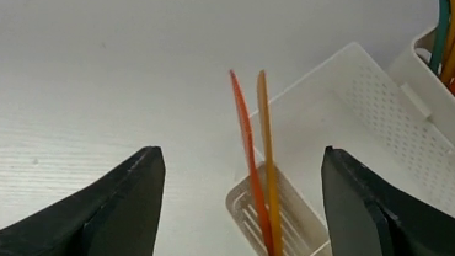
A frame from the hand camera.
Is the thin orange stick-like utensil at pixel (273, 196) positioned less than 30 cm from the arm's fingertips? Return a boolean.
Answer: true
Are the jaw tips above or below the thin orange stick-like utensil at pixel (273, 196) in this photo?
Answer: above
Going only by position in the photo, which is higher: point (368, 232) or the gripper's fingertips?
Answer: the gripper's fingertips
